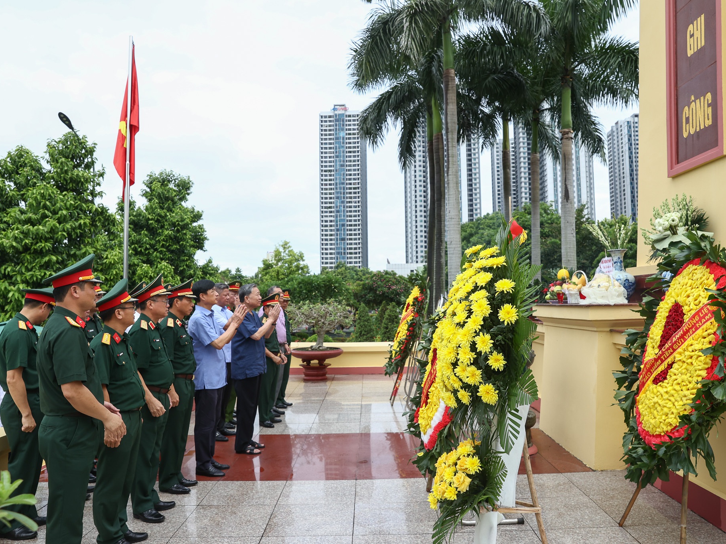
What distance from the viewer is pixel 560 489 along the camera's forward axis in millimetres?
4487

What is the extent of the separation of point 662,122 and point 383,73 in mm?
10881

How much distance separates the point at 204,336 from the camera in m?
5.21

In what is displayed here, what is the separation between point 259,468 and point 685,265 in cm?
423

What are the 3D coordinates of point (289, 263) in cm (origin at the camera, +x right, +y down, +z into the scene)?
(-635, -76, 4625)

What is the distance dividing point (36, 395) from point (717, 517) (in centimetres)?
506

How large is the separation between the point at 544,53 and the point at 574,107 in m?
3.30

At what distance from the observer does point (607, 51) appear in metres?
15.5

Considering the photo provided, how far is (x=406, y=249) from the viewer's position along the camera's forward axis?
77.1m

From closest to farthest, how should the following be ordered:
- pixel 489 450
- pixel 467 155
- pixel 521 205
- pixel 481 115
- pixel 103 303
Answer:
pixel 489 450 → pixel 103 303 → pixel 481 115 → pixel 521 205 → pixel 467 155

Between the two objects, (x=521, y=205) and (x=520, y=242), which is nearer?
(x=520, y=242)

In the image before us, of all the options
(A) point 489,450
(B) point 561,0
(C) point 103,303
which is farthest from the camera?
(B) point 561,0

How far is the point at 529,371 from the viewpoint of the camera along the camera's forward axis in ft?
9.57

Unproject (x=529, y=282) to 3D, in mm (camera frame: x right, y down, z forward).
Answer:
(960, 62, 3063)

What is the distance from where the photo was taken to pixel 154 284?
4408 millimetres

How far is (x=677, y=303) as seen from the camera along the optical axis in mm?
3578

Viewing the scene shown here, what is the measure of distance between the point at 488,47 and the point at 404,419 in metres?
13.2

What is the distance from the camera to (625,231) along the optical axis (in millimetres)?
5796

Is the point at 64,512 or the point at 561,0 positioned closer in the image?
the point at 64,512

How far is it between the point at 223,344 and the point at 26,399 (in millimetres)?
1605

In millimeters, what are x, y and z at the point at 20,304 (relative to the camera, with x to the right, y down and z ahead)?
(-8244, 779, 12951)

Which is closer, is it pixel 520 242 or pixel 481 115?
pixel 520 242

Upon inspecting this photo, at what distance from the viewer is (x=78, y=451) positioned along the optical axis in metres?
3.18
